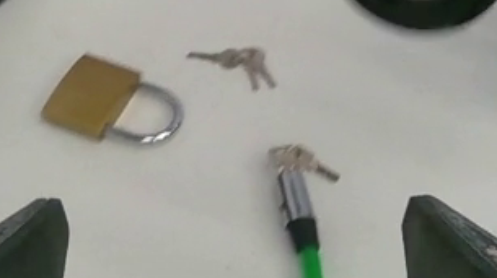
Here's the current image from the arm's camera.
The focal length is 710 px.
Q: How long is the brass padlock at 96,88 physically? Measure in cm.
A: 9.8cm.
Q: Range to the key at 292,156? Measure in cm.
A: Estimated at 51.3cm.
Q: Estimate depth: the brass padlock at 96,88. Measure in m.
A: The depth is 0.541m.
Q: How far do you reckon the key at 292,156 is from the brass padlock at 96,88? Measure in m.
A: About 0.159m, straight-line.
